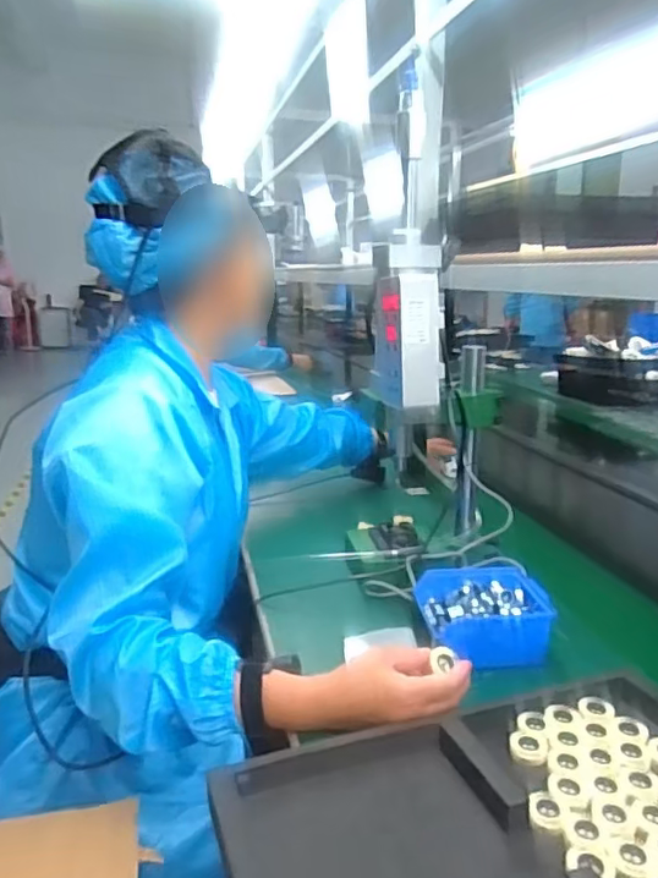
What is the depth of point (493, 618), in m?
0.753
